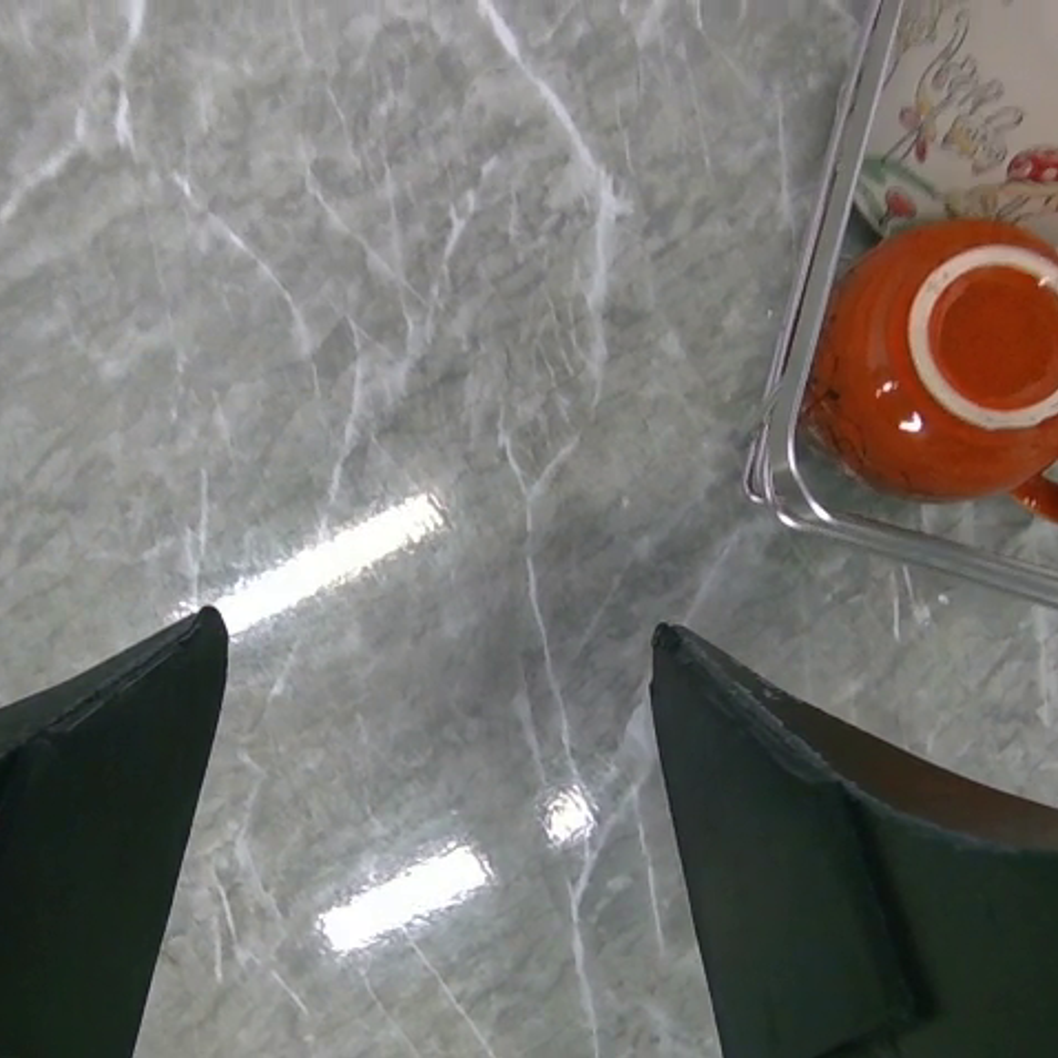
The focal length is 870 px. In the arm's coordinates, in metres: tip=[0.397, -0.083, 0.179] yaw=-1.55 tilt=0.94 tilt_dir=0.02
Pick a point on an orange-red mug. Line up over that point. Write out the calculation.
Orange-red mug: pixel (963, 348)
Spot straight below the gripper: (460, 614)
Gap right in the image ≈ 0.137 m
Gap up in the image ≈ 0.074 m
Image right, in the arm's axes = (cos(yaw), sin(yaw)) = (cos(-1.55), sin(-1.55)) = (0.021, -1.000)
Image up, in the arm's axes = (-sin(yaw), cos(yaw)) = (1.000, 0.021)
Move = gap right × image right + gap up × image up = 0.137 × (0.021, -1.000) + 0.074 × (1.000, 0.021) = (0.077, -0.135) m
Target = tip + move = (0.397, -0.083) + (0.077, -0.135) = (0.474, -0.218) m
Length of the move = √(0.077² + (-0.135)²) = 0.155 m
Lined up before the move (within 0.02 m)? 0.155 ≥ 0.02, so no
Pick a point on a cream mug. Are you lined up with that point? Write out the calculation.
Cream mug: pixel (1028, 111)
Spot straight below the gripper: (460, 614)
Gap right in the image ≈ 0.143 m
Gap up in the image ≈ 0.128 m
Image right, in the arm's axes = (cos(yaw), sin(yaw)) = (cos(-1.55), sin(-1.55)) = (0.021, -1.000)
Image up, in the arm's axes = (-sin(yaw), cos(yaw)) = (1.000, 0.021)
Move = gap right × image right + gap up × image up = 0.143 × (0.021, -1.000) + 0.128 × (1.000, 0.021) = (0.131, -0.140) m
Target = tip + move = (0.397, -0.083) + (0.131, -0.140) = (0.528, -0.223) m
Length of the move = √(0.131² + (-0.140)²) = 0.192 m
Lined up (within 0.02 m)? 0.192 ≥ 0.02, so no
